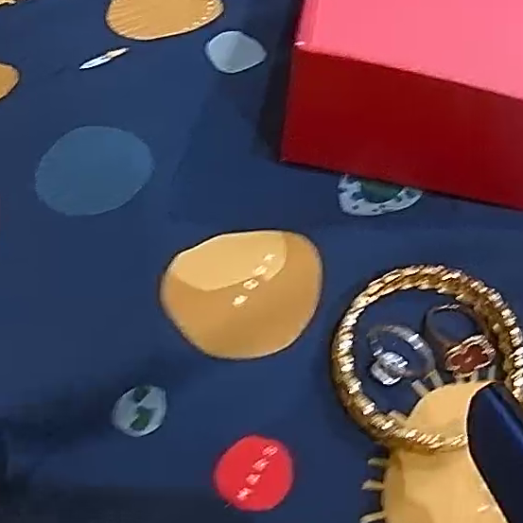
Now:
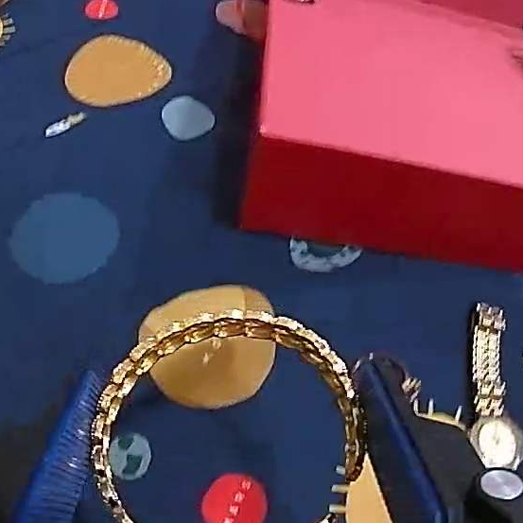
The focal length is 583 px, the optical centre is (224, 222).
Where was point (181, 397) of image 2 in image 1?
[206, 344]
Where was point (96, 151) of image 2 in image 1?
[135, 84]
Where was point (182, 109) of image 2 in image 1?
[229, 43]
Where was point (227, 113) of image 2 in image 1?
[278, 45]
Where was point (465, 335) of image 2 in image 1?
out of view
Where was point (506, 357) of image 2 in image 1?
out of view
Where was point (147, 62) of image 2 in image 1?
out of view
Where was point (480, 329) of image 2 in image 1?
out of view
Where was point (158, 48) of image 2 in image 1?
out of view
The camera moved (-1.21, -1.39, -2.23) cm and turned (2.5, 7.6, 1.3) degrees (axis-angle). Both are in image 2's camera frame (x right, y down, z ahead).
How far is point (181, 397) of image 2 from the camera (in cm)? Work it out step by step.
Same point in image 1: (206, 344)
Lens distortion: too large to triangulate
Estimated depth ≈ 17.8 cm
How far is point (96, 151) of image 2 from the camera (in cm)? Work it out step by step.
Same point in image 1: (135, 84)
Lens distortion: small
With the camera's turn undone = (135, 84) rotated by (-2.5, -7.6, -1.3) degrees = (52, 110)
Shift in x = 52 − 96 = -44 px
Pixels from centre = 52 − 224 = -172 px
Depth = (focal length × move right − pixels from centre × move ahead) ÷ shift = (583 × (-1.21) − (-172) × (-2.23)) ÷ (-44) = (-705.43 − 383.56) ÷ (-44) = -1088.99 ÷ (-44) = 24.7 cm
